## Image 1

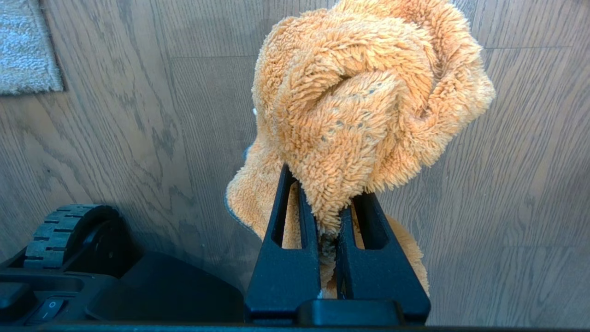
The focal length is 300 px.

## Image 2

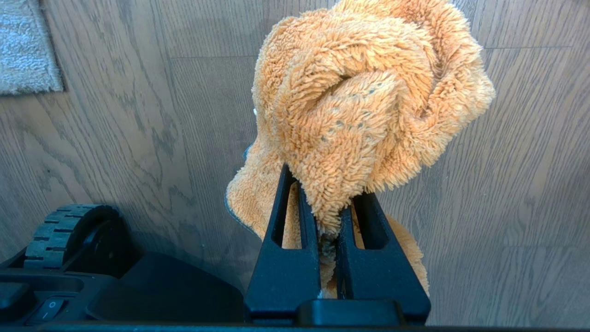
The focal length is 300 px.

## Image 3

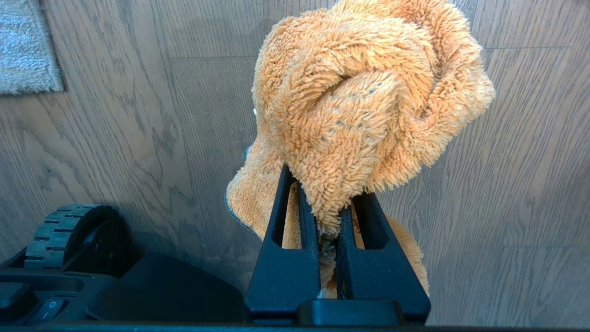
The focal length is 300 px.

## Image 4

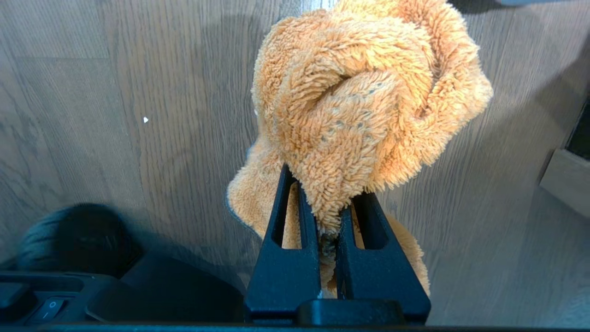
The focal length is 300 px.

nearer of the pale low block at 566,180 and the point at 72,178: The pale low block at 566,180
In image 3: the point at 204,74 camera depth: 15.6 inches
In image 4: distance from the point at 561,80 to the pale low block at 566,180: 5.4 inches
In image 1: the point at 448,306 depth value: 21.8 inches
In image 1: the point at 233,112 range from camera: 16.4 inches
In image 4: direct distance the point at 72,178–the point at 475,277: 27.3 inches
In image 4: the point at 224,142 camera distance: 17.1 inches
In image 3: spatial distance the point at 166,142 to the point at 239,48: 7.0 inches
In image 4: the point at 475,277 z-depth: 20.0 inches
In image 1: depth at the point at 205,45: 14.9 inches
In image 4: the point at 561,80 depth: 15.0 inches
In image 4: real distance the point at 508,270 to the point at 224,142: 20.7 inches
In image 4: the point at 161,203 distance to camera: 18.9 inches
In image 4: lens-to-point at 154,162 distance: 17.7 inches
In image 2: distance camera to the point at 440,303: 21.7 inches
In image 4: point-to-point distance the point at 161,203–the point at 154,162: 2.8 inches
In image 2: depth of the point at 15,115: 16.8 inches
